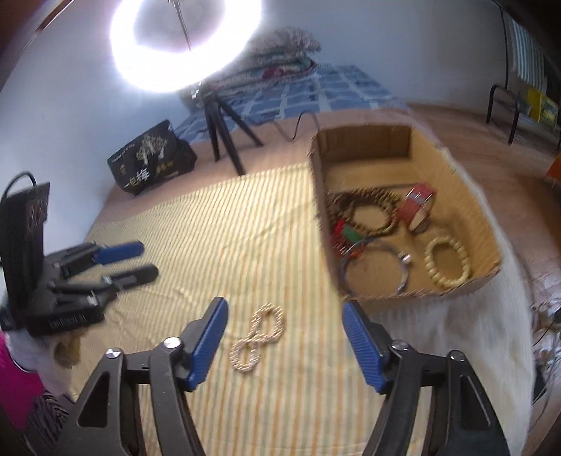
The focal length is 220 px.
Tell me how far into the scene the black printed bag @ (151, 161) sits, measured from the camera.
42.9 centimetres
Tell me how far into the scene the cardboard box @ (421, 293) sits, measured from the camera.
12.8 centimetres
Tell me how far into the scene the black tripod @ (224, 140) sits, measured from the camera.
36.0 centimetres
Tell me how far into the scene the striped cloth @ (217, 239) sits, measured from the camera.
29.9 centimetres
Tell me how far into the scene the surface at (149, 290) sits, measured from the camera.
27.4 centimetres
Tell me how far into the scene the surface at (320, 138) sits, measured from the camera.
29.7 centimetres
